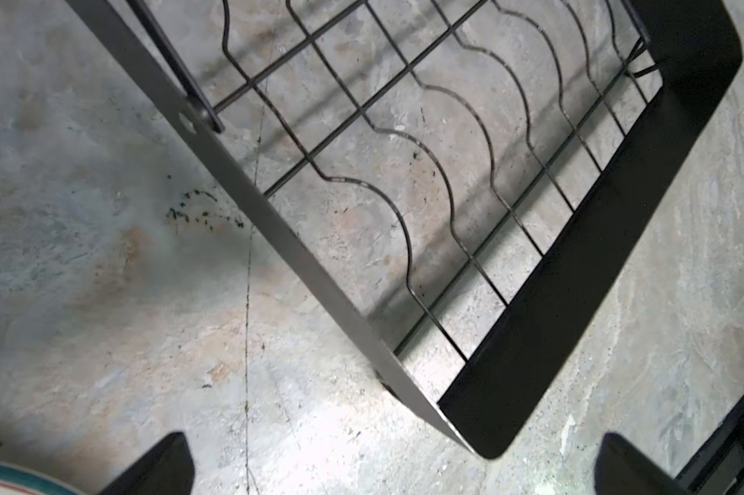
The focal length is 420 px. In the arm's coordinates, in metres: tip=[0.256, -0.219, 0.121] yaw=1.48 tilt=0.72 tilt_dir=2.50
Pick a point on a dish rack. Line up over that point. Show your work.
Dish rack: at (420, 25)
Where the gripper would land: (294, 355)
Gap right in the image ≈ 0.061 m
Gap up in the image ≈ 0.159 m
Image right, in the arm's axes = (cos(yaw), sin(yaw)) = (cos(1.48), sin(1.48)) = (0.091, 0.996)
Image up, in the arm's axes = (-sin(yaw), cos(yaw)) = (-0.996, 0.091)
Move = gap right * image right + gap up * image up = 0.061 * (0.091, 0.996) + 0.159 * (-0.996, 0.091) = (-0.153, 0.075) m
New position = tip + move = (0.256, -0.219) + (-0.153, 0.075) = (0.103, -0.144) m
Distance to move = sqrt((-0.153)^2 + 0.075^2) = 0.170 m
Lined up already (within 0.02 m)? 0.170 >= 0.02, so no
